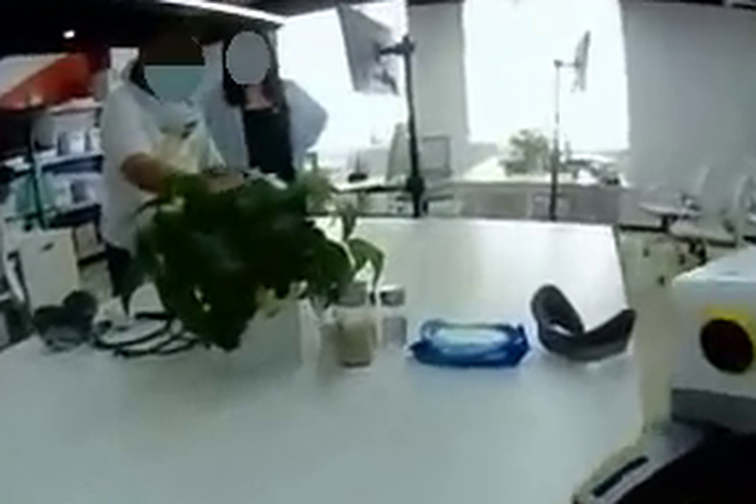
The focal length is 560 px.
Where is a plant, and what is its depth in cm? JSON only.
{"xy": [227, 255], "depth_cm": 72.2}
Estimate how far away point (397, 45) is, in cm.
212.8
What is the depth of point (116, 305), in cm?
122.5
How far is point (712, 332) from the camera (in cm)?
17.6
